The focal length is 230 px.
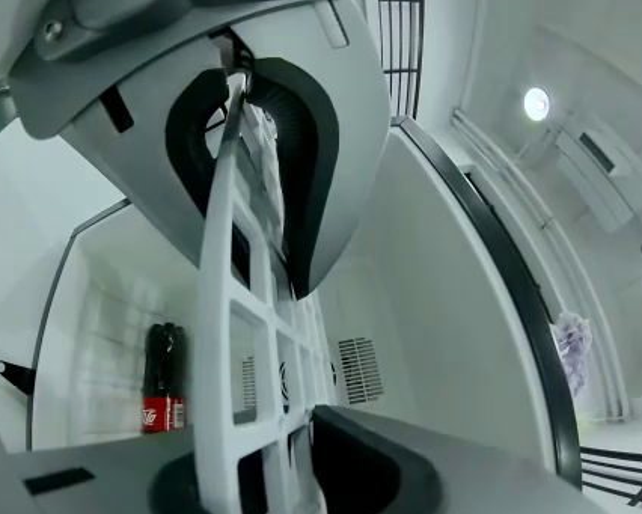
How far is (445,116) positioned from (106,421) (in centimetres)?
603.0

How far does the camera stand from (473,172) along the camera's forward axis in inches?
159.40

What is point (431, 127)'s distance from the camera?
4.500 metres

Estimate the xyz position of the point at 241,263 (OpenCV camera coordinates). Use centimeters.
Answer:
(-3.6, 0.2, 10.1)

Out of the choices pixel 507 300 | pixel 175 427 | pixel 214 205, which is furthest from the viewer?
pixel 175 427

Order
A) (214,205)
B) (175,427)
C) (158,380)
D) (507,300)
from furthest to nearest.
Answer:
(158,380), (175,427), (507,300), (214,205)

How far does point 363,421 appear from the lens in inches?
3.14

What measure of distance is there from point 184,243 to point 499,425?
198mm

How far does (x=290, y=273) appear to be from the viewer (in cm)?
10.3

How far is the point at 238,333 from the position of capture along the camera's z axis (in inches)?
12.60

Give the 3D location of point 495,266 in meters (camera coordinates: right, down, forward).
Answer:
(0.108, 0.002, 0.125)

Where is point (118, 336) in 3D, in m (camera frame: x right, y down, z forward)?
(-0.271, 0.097, 0.223)

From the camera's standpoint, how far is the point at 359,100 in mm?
67

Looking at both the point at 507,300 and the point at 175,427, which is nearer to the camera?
the point at 507,300

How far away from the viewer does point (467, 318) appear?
0.142m

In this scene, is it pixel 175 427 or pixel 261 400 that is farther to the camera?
pixel 175 427

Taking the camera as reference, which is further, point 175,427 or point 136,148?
point 175,427

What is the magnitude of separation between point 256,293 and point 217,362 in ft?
0.147

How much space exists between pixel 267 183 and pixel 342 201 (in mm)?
45

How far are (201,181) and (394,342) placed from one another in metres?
0.300

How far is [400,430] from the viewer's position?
0.068 m

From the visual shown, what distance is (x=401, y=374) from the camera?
0.268 meters
